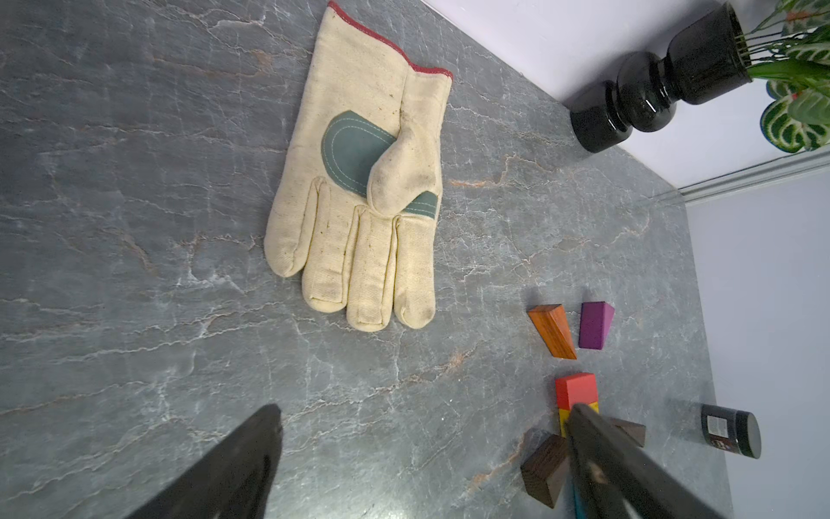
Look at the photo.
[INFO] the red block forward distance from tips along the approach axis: 173 millimetres
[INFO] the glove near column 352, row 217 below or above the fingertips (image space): Above
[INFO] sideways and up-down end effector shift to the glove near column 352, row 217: 52 millimetres to the left / 10 millimetres up
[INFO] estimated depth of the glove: 230 millimetres
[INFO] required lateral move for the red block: Right
